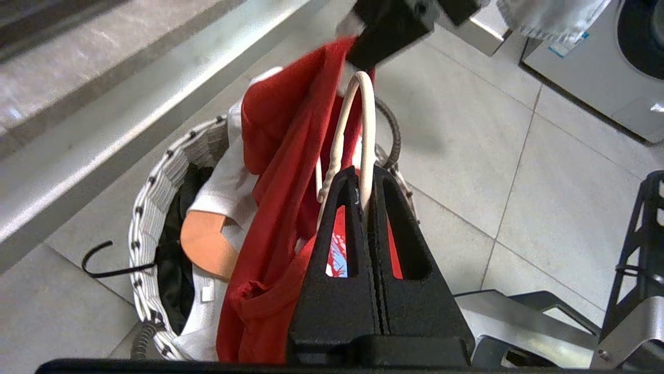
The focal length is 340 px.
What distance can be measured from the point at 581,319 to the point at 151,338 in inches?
27.64

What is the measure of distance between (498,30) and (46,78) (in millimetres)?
1353

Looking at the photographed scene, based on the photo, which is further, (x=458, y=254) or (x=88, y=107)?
(x=458, y=254)

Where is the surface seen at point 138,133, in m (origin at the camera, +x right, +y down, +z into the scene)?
(-0.419, -0.120, 0.717)

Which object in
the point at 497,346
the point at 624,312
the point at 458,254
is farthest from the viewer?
the point at 458,254

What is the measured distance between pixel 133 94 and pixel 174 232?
1.112 ft

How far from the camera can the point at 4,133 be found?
447 mm

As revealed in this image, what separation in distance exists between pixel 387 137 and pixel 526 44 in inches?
34.65

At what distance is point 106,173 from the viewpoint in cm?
69.8

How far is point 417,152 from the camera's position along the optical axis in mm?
992

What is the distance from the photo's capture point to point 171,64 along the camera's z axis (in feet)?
2.223

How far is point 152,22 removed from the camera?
0.580 metres

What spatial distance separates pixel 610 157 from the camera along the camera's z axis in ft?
3.971

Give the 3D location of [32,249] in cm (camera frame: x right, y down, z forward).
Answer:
(-57.0, 11.4, 63.0)

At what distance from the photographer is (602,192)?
3.661 feet

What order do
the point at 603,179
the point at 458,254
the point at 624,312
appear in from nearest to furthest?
the point at 624,312 < the point at 458,254 < the point at 603,179

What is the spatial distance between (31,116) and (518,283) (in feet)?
3.452

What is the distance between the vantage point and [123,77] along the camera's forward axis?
0.559 m

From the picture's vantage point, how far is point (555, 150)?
3.776ft

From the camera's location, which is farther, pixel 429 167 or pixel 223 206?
pixel 429 167

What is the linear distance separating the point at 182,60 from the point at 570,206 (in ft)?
3.799

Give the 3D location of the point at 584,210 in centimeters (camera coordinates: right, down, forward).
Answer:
(79.1, 6.5, 105.7)

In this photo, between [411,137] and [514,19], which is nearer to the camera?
[514,19]
